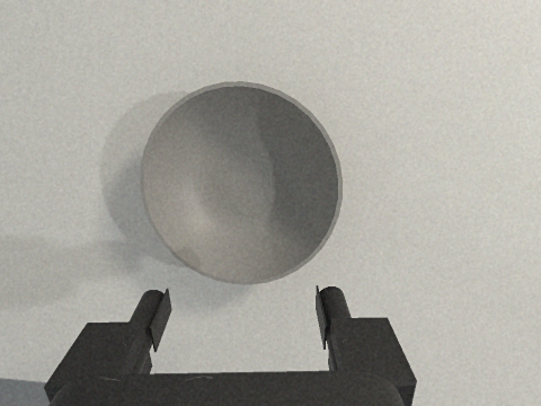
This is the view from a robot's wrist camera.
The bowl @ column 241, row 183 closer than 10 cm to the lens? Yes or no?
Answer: no
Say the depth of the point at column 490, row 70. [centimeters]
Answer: about 23.5 cm
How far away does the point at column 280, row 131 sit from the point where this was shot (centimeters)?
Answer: about 25.0 cm
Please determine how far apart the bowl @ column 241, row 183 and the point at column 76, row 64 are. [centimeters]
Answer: about 16.2 cm
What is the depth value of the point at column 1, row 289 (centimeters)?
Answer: about 32.6 cm
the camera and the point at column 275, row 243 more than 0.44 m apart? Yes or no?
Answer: no
